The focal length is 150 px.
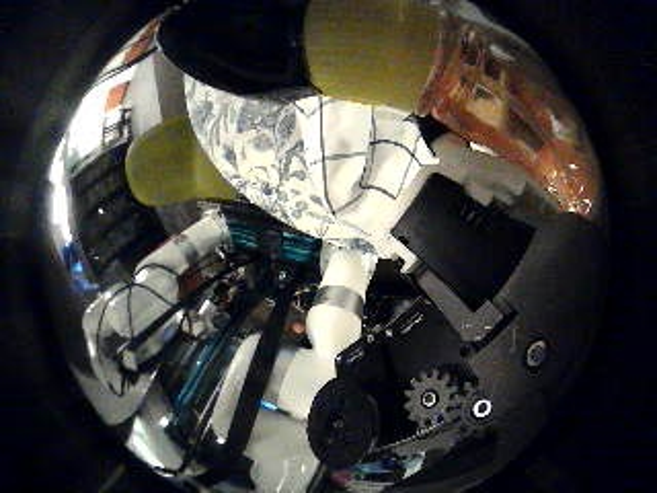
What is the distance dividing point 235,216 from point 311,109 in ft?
1.300

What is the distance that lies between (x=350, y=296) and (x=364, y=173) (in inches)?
7.64

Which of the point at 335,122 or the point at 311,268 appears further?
the point at 311,268

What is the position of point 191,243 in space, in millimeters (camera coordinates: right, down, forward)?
(-385, 2, 359)

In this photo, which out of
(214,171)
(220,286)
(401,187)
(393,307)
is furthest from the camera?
(393,307)

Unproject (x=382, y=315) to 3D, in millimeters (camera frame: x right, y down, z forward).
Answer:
(476, 610, 1192)

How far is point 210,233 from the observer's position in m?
0.418

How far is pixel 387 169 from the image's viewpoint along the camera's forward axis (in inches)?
5.74

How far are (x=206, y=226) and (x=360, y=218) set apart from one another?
1.586 feet

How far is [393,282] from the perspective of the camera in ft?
4.293

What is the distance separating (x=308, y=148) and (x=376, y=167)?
7.7 cm

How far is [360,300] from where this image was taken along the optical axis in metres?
0.265

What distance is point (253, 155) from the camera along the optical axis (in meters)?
0.244

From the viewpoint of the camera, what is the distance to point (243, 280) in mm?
581

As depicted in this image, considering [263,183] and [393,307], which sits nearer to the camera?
[263,183]

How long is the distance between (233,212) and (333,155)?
402 millimetres

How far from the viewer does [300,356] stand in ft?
0.547

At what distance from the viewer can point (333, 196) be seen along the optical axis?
0.516 feet

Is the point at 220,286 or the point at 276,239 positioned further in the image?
the point at 220,286

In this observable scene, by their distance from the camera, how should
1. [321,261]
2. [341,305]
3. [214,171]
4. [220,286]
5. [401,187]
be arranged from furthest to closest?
[214,171], [220,286], [321,261], [341,305], [401,187]

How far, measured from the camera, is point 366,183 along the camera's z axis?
0.523 feet

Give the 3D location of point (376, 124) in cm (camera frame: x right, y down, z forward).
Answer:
(5.9, -13.7, 14.8)

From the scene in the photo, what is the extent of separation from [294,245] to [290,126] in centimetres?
29.4
